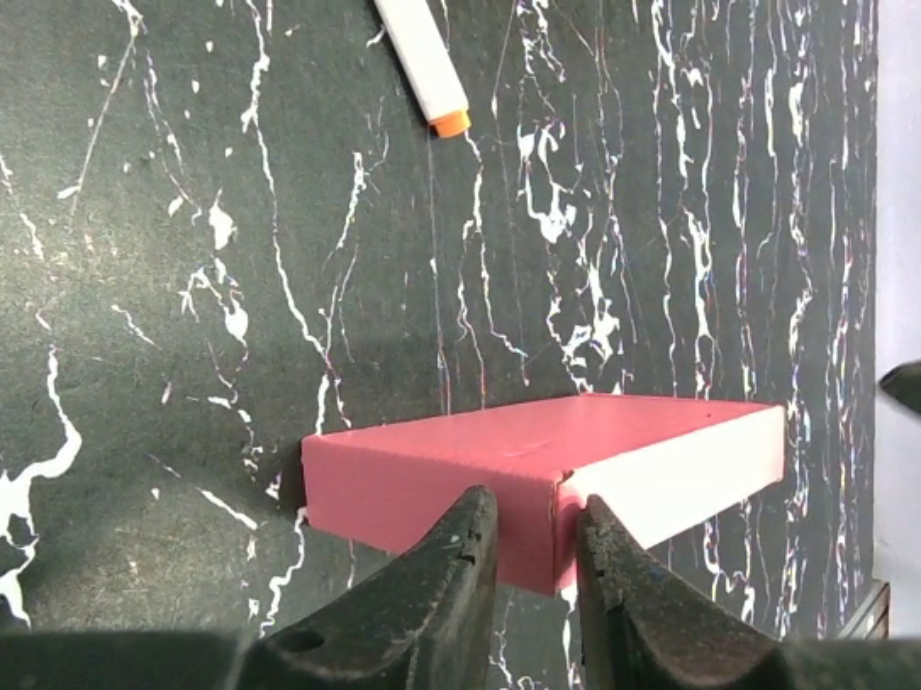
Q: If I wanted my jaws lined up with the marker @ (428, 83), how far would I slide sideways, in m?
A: Roughly 0.031 m to the left for the marker @ (428, 83).
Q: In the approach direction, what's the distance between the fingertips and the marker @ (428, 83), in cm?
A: 12.5 cm along the approach axis.
